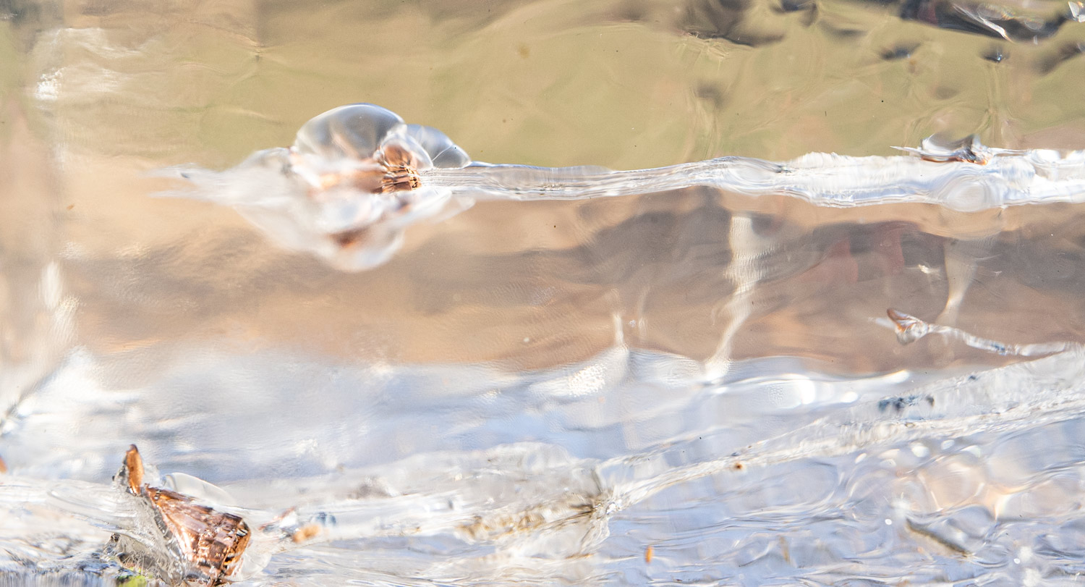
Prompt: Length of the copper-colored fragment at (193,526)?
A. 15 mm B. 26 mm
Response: A. 15 mm

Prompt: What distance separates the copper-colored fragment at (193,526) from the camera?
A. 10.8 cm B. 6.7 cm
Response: B. 6.7 cm

